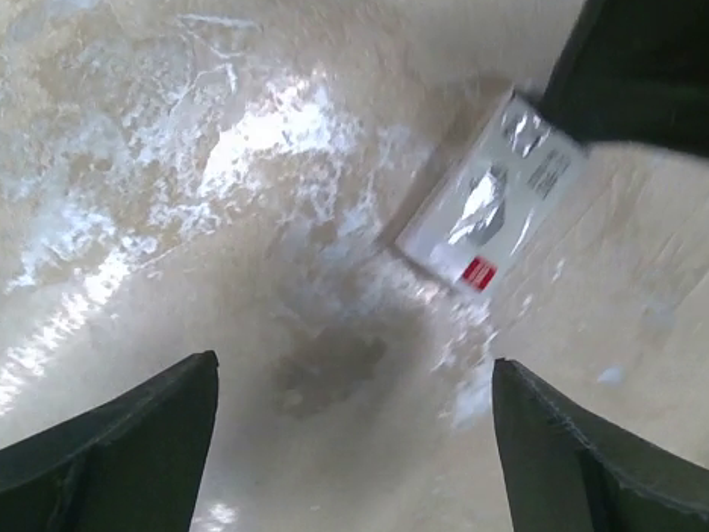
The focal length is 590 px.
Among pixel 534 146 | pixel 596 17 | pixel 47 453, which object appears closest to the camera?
pixel 47 453

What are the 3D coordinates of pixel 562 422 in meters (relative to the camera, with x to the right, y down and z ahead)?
(0.035, 0.026, 0.097)

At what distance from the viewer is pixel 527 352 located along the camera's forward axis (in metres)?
0.195

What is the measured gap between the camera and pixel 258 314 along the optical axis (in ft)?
0.600

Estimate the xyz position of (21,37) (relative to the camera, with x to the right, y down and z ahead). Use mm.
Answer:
(-92, -64, 169)

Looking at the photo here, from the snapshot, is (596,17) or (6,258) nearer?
(596,17)

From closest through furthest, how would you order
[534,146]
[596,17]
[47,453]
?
[47,453], [596,17], [534,146]

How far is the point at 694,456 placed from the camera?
20.6 centimetres

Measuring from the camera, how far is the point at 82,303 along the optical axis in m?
0.177

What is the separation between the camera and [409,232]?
0.172 m

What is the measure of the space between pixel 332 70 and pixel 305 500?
0.444 feet

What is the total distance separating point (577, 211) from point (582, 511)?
13.0 centimetres

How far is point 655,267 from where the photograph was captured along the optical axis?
198mm

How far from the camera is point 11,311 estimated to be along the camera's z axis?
17.4 cm

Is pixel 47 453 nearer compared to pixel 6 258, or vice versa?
pixel 47 453

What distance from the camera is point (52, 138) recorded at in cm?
17.2

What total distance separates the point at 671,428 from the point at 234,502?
153mm

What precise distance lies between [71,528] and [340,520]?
12.7cm

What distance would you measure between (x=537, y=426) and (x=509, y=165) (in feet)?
0.280

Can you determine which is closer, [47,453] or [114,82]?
[47,453]

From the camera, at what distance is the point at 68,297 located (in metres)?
0.176

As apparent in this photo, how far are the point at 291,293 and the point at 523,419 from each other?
8.9 centimetres

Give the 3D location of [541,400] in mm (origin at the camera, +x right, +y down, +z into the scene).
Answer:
(35, 25, 108)
